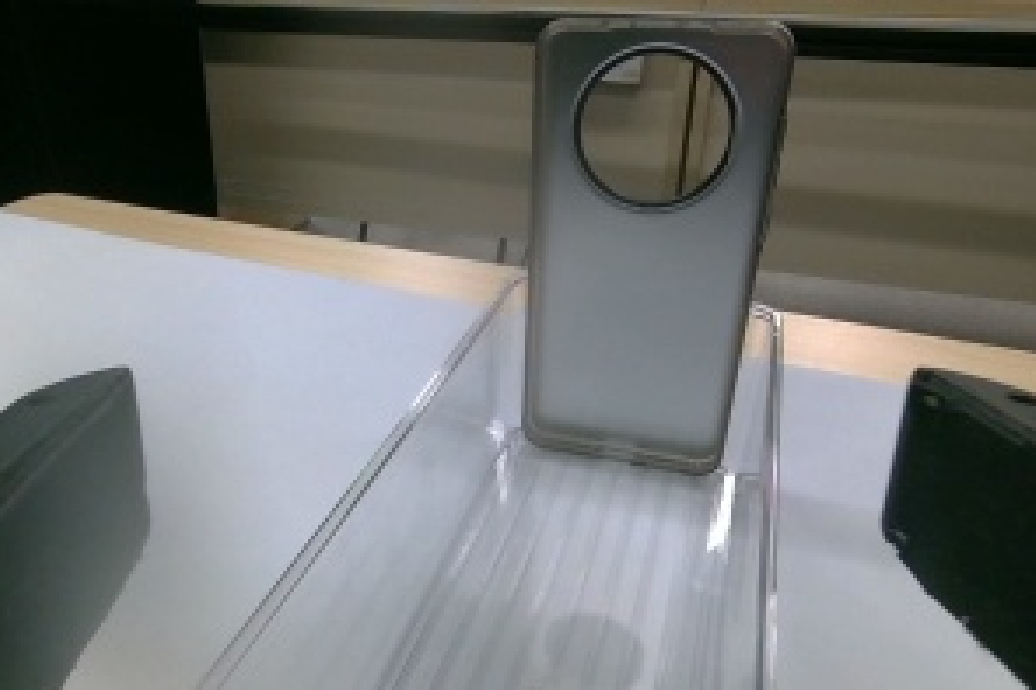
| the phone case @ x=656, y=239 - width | 8.0 cm |
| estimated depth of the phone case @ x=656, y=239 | 26.6 cm |
